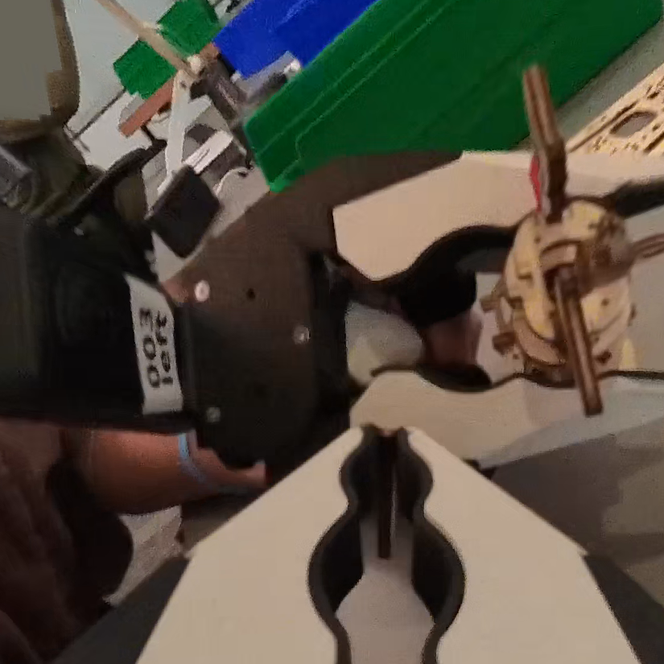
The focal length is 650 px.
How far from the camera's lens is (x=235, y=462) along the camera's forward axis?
0.702 ft

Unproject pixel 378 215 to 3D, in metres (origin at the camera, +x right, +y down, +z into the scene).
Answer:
(0.015, -0.029, 0.200)

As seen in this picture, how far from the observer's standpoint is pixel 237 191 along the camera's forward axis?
3.025ft

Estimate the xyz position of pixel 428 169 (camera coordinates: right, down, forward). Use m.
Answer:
(0.028, -0.041, 0.194)

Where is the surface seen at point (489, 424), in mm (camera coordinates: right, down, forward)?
(44, 27, 174)

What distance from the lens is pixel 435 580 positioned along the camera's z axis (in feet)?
0.31

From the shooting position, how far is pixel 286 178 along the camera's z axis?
0.66 meters

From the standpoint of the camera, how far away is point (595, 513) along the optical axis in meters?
0.22

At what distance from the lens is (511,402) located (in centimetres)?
17.1

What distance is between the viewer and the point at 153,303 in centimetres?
21.4

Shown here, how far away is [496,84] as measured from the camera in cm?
49.1

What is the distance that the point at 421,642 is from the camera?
0.727 feet
